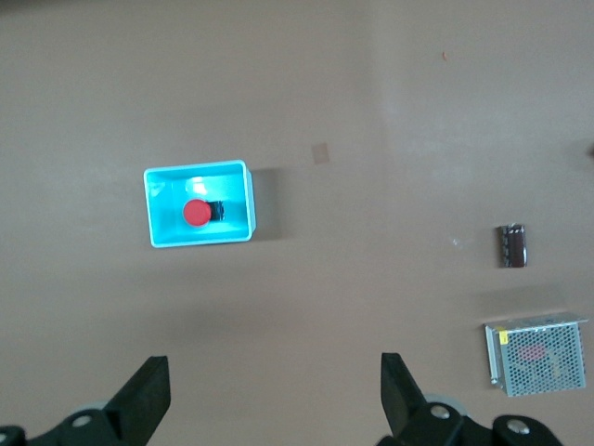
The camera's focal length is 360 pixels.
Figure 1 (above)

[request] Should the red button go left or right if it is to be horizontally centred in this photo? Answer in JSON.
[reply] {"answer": "right"}
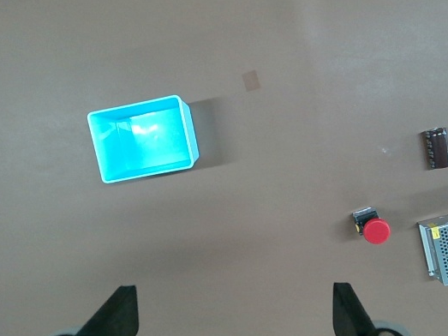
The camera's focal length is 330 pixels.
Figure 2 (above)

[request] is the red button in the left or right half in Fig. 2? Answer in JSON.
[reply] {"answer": "right"}
